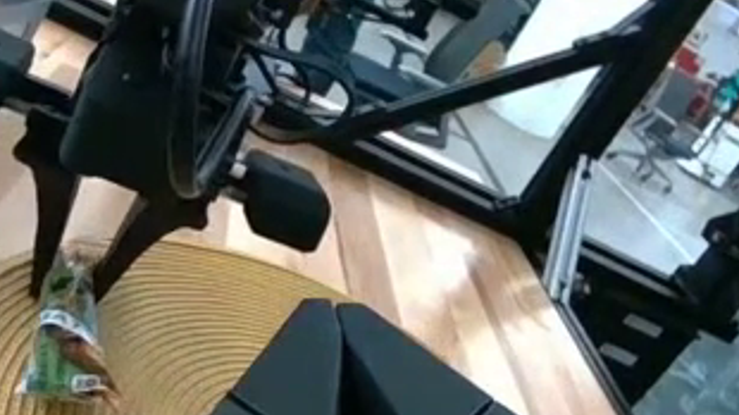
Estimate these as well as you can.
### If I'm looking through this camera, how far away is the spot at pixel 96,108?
Approximately 26 centimetres.

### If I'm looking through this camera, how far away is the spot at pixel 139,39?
Approximately 26 centimetres.

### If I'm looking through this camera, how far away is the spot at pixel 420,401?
Approximately 7 centimetres.

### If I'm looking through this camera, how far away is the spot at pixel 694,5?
Approximately 78 centimetres.

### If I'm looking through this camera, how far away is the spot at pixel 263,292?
Approximately 47 centimetres.

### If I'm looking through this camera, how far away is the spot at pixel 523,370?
Approximately 57 centimetres.

